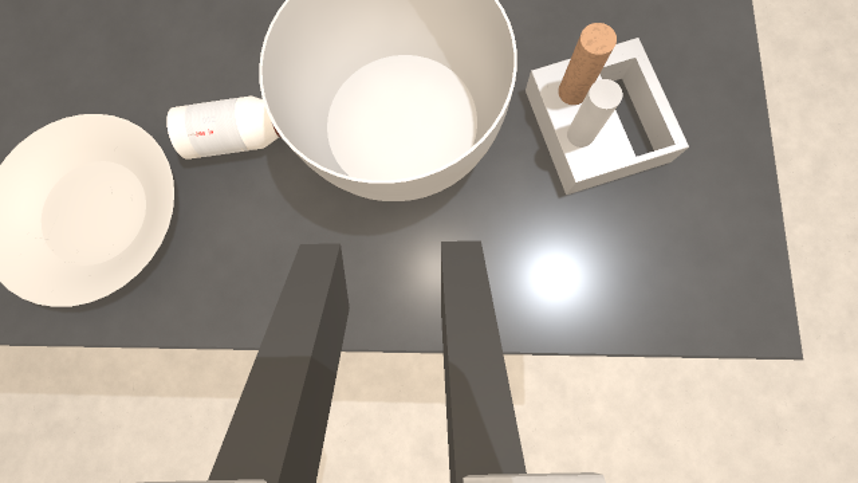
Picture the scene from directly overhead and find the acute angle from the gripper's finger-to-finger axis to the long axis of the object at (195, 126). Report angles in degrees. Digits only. 6
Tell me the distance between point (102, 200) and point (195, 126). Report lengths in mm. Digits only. 120
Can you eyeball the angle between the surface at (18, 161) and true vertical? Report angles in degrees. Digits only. 59
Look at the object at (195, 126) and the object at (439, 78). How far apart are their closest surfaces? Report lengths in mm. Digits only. 12
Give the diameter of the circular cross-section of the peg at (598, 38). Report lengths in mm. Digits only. 24
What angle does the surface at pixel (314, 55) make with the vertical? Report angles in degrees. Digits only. 14
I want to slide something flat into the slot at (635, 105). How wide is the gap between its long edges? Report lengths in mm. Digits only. 33
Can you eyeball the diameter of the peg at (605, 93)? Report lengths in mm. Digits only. 22
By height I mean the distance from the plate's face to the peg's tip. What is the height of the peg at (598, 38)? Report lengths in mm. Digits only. 70
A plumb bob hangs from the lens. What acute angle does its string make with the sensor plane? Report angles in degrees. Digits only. 78
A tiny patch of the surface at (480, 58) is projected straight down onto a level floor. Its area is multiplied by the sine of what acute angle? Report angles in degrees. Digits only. 16
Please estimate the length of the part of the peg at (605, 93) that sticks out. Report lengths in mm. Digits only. 64
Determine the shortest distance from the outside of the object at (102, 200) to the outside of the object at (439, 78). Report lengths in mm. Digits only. 119
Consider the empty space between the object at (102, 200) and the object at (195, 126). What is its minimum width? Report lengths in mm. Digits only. 12
